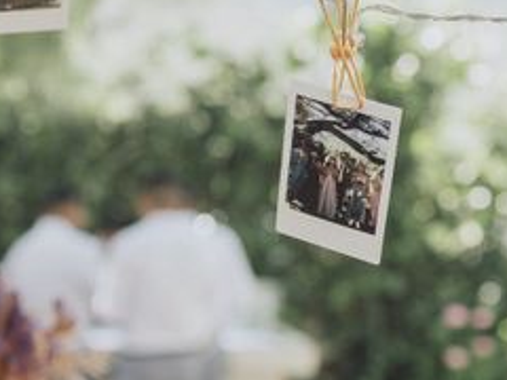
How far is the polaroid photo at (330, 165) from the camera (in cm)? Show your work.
Endpoints: (369, 99), (345, 255)
Physical size ≈ 19.6 cm
Size in the image = √((369 - 345)² + (255 - 99)²) = 158 px
Focal length ≈ 1300 px
Depth = focal length · physical size / size in the image = 1300 · 19.6 / 158 = 161.3 cm
